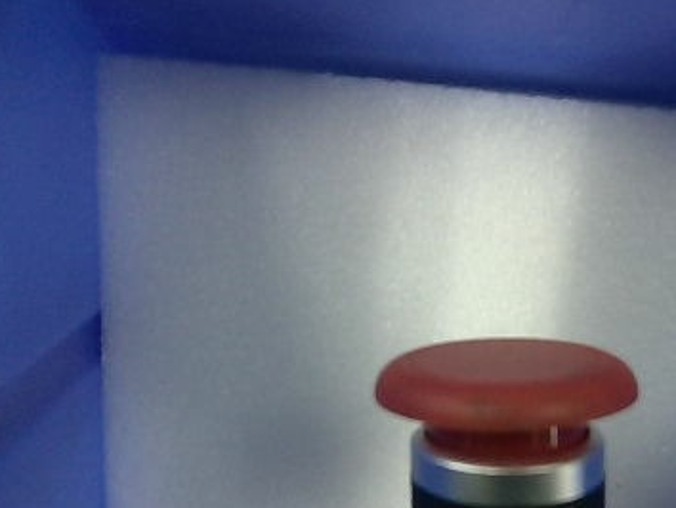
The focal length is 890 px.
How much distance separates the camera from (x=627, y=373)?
0.146 meters

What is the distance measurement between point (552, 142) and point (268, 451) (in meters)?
0.092

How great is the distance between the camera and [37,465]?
16.9 cm

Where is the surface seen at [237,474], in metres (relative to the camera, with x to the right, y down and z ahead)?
(-0.023, 0.050, 0.201)

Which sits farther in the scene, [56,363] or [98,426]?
[98,426]

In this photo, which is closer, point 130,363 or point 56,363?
point 56,363

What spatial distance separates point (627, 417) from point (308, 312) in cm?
7.4

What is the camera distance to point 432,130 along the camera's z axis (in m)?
0.181

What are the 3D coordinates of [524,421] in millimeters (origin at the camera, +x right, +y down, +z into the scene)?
(29, 26, 134)

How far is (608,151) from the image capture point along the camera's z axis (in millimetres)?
179

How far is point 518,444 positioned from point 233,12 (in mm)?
91

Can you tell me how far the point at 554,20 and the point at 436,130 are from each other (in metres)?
0.036

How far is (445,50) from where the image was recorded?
17.0 cm

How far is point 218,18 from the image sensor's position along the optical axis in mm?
168

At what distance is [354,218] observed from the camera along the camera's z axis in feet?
0.612

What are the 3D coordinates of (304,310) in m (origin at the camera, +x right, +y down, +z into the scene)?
(-0.007, 0.012, 0.192)

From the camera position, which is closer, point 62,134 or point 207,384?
point 62,134

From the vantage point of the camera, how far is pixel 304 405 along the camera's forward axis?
19.6 cm

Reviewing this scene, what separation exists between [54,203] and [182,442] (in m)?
0.062

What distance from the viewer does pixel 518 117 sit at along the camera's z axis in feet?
0.587

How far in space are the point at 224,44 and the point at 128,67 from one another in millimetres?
21
